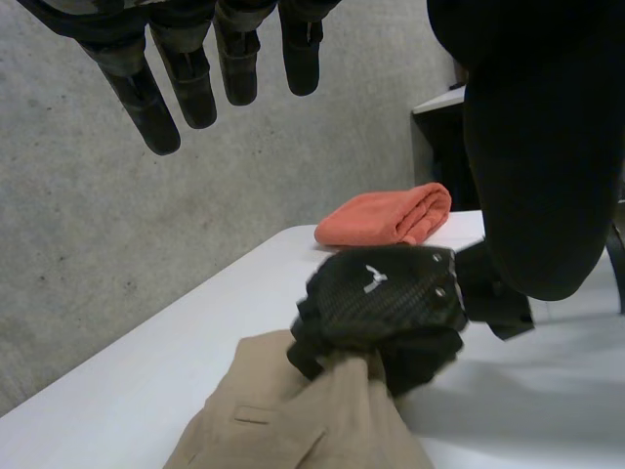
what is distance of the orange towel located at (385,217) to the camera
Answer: I'd say 645 millimeters.
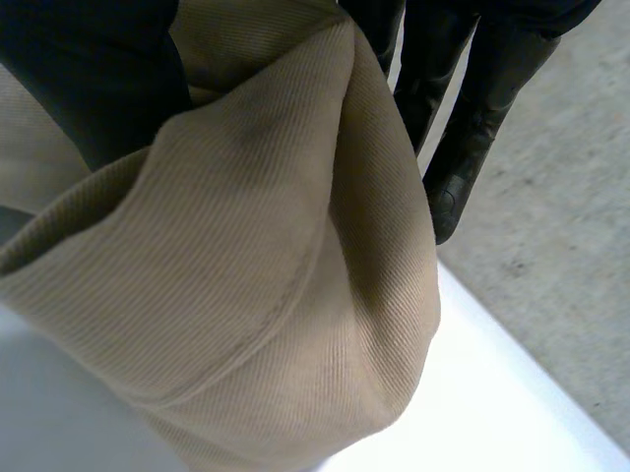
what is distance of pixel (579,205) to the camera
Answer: I'd say 507 millimeters.
